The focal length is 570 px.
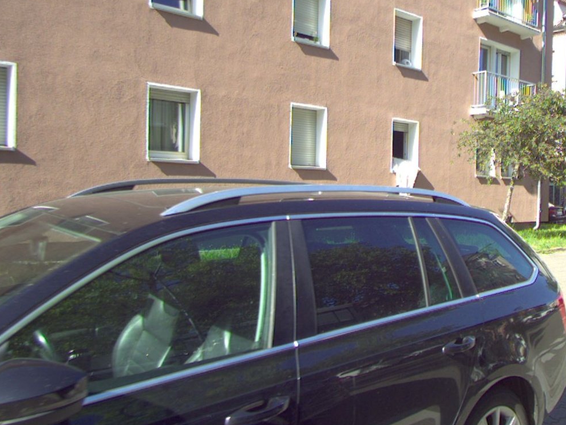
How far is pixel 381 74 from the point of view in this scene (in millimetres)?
14298

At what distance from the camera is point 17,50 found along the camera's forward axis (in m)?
9.50

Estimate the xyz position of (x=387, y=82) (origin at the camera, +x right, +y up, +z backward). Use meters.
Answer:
(2.73, 3.22, -14.42)

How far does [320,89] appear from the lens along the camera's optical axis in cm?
1315

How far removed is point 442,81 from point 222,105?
7188 mm

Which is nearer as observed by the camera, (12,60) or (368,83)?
(12,60)

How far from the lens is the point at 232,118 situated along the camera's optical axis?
38.9 ft

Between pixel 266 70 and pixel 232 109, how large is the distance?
1.20 metres

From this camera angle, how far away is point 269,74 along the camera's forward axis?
12303mm

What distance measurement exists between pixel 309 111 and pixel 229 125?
2442mm

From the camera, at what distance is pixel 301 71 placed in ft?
42.1

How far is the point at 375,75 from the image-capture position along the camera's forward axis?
46.4ft

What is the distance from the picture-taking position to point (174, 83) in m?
11.1

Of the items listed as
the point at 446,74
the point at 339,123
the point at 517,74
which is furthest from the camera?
the point at 517,74

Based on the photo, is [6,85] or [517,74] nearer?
[6,85]

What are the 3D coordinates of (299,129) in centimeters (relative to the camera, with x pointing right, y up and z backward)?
(42, 188, -1329)

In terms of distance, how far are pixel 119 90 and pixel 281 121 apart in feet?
11.8

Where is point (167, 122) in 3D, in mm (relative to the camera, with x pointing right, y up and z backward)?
(-2333, 1769, -11817)

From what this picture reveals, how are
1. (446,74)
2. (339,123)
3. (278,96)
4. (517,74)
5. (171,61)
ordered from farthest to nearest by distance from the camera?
(517,74) → (446,74) → (339,123) → (278,96) → (171,61)

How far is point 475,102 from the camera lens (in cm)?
1662

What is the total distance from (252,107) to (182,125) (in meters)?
1.51

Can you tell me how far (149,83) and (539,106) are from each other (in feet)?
28.9

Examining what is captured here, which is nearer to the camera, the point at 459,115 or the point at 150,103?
the point at 150,103
